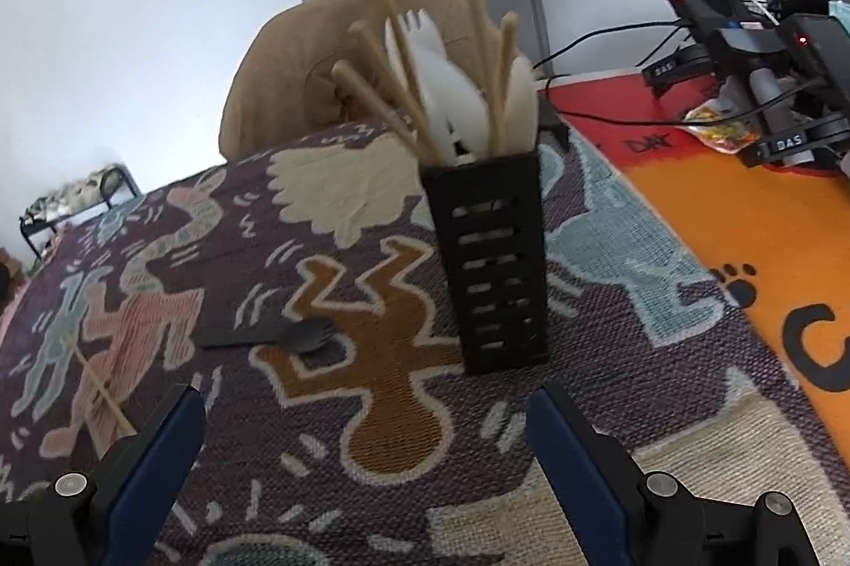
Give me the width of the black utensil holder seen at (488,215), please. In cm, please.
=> About 4.2 cm.
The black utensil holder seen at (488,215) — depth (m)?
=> About 0.166 m.
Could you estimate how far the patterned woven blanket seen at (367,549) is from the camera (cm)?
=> About 17.0 cm.
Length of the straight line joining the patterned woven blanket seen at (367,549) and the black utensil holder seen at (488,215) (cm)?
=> About 14.6 cm.
